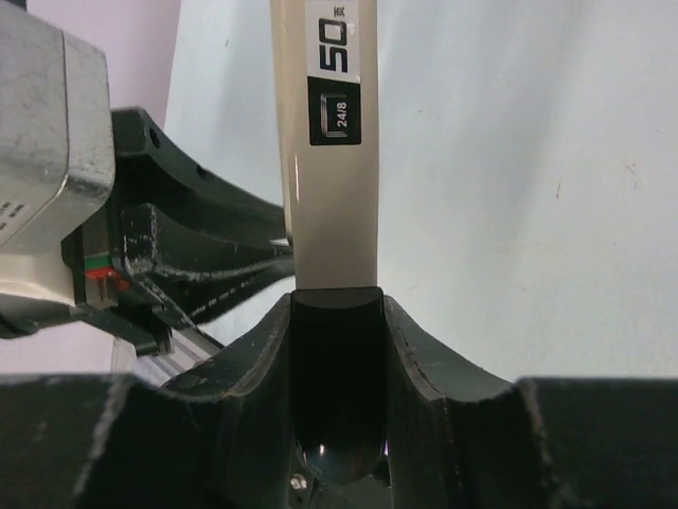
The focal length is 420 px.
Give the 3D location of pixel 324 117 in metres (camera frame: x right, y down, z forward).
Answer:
(-0.005, -0.039, 0.116)

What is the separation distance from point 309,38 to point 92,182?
6.6 centimetres

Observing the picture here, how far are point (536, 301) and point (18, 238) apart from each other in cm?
26.7

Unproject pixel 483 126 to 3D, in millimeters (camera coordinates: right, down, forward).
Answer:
(97, -91, 286)

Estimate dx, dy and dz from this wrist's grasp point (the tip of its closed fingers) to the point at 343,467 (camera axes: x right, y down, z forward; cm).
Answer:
(0.1, 4.4, -2.9)

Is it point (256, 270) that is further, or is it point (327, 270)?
point (256, 270)

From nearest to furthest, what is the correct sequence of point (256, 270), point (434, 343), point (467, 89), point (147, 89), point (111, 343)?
point (434, 343) → point (256, 270) → point (467, 89) → point (147, 89) → point (111, 343)

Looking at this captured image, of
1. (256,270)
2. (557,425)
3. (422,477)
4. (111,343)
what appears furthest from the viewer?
(111,343)

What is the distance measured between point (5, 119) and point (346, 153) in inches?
3.04

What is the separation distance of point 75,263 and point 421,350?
0.367ft

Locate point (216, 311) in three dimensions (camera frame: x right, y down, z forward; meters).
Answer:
(-0.064, 0.027, 0.209)

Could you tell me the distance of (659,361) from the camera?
229 mm

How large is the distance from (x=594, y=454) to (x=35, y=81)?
4.18 inches

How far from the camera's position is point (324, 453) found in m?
0.119

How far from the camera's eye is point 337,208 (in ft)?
0.405

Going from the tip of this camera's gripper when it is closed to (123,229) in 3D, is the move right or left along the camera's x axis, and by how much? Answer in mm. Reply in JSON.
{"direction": "left", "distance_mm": 74}

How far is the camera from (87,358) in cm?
59.4

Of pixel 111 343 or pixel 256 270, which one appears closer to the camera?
pixel 256 270

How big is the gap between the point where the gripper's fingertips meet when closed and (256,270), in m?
0.075

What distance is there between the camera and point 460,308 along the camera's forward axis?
0.984ft

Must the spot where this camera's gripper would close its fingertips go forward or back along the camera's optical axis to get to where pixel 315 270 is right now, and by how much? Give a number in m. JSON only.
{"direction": "back", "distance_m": 0.024}

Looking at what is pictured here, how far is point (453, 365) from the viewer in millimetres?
84

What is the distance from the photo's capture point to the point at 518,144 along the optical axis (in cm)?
27.2

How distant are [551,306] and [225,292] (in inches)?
7.87

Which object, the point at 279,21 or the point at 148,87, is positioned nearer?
the point at 279,21

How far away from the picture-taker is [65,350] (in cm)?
56.6

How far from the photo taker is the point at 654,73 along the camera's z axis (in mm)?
228
